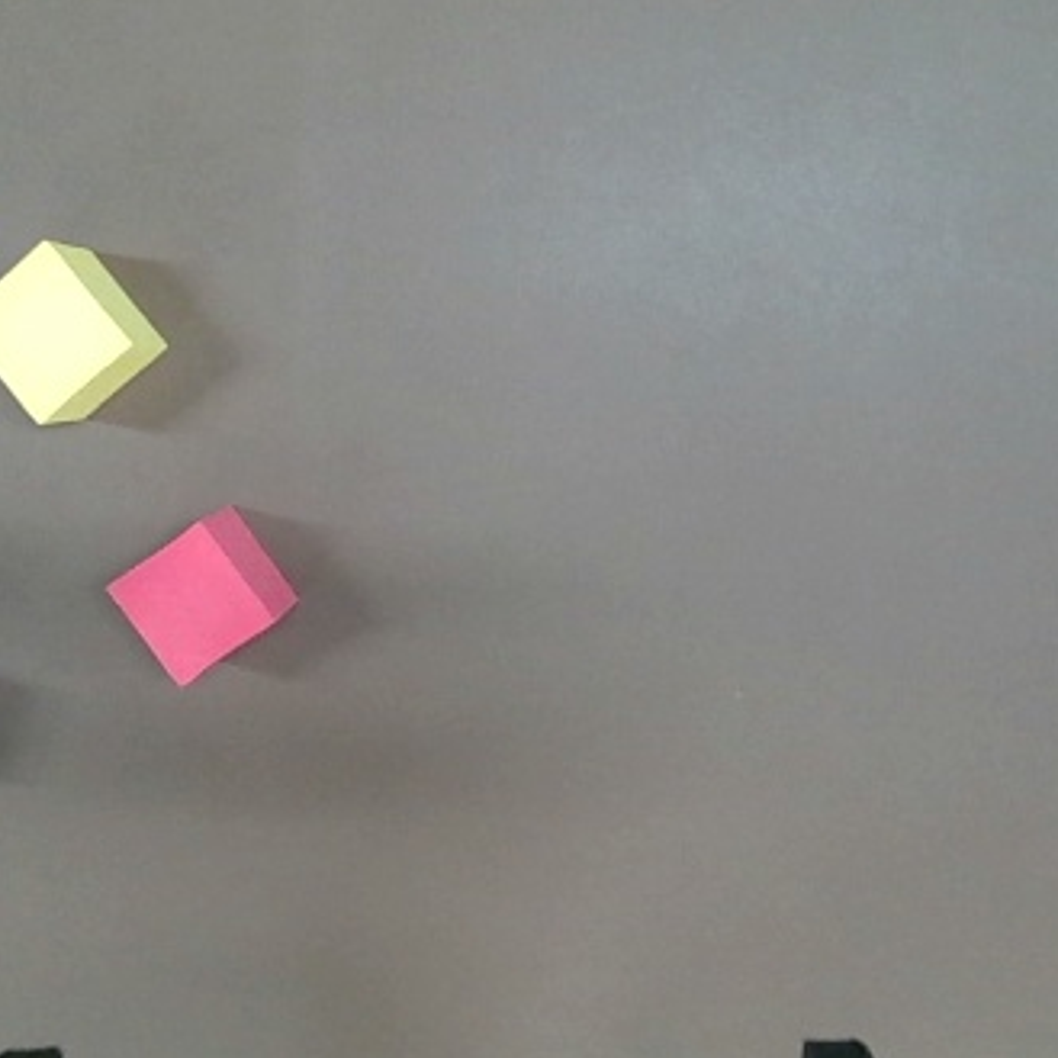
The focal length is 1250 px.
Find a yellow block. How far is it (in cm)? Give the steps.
Location: (56, 326)
Edges: (4, 379), (118, 285)
Span in the image = sqrt((118 - 4)^2 + (379 - 285)^2) = 148 px
Actual span ≈ 7.0 cm
Distance = focal length * actual span / span in the image = 1250 * 7.0 / 148 = 59.1 cm
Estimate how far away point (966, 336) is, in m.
0.624
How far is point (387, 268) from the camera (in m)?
0.629
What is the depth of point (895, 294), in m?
0.621
